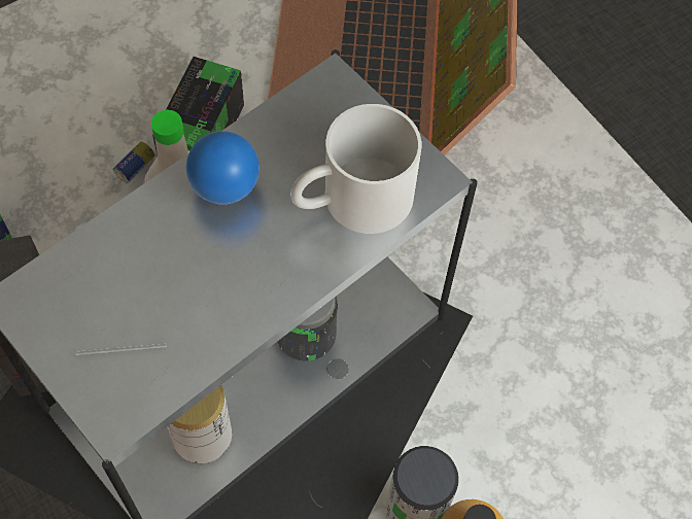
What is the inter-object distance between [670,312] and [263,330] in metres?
0.586

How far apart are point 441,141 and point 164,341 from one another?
1.794 ft

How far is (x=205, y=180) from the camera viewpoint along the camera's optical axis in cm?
98.7

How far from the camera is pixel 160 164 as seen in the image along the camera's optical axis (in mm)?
1136

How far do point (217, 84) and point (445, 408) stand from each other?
1.592 feet

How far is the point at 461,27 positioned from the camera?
4.676 ft

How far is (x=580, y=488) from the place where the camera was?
4.059ft

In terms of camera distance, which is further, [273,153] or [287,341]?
[287,341]

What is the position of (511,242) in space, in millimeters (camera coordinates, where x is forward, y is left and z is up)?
(1377, -204, 21)

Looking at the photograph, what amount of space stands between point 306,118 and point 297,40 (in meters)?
0.445

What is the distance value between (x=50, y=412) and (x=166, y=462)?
0.474 feet

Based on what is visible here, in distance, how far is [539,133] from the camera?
4.766 ft

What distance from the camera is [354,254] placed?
1015mm

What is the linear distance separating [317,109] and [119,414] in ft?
1.161

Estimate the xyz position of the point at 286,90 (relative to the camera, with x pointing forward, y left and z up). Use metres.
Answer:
(1.097, 0.058, 0.167)

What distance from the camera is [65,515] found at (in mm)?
2078

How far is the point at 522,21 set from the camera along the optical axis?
8.673 ft

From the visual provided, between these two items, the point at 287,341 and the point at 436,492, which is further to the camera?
the point at 287,341

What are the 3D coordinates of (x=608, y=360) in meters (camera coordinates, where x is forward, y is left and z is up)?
(1.308, -0.307, -0.119)

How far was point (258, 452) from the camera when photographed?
1227 millimetres
